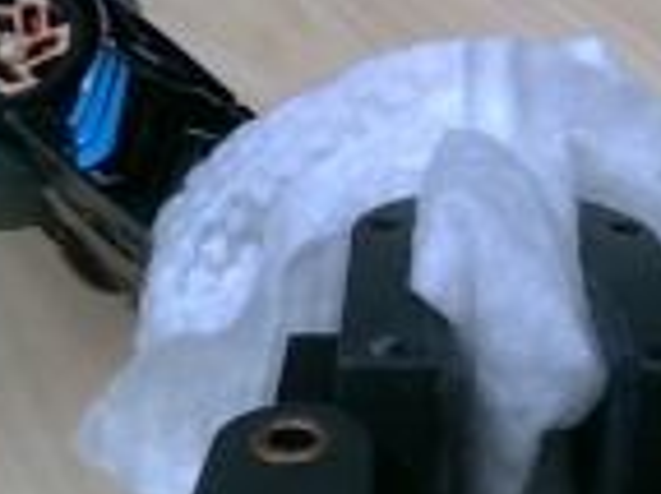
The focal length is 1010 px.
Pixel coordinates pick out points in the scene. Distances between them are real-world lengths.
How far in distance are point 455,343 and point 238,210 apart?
1.42 inches

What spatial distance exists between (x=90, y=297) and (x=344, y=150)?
0.413 ft

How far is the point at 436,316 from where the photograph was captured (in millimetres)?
79

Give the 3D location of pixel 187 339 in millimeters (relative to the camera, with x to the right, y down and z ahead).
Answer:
(-14, 9, 99)

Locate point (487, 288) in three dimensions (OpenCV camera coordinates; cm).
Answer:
(1.3, 0.3, 8.1)

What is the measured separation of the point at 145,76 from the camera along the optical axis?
0.149 meters

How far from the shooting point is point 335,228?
96 mm

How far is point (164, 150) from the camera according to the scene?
0.480ft

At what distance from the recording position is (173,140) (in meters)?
0.147

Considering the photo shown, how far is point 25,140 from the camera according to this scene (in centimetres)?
14.2

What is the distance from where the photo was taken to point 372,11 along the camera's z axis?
265mm

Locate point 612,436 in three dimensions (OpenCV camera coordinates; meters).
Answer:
(0.021, 0.014, 0.074)

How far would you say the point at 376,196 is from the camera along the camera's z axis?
0.319 feet

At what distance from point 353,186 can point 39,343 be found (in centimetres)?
12.9

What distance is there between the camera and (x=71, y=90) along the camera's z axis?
0.145 meters
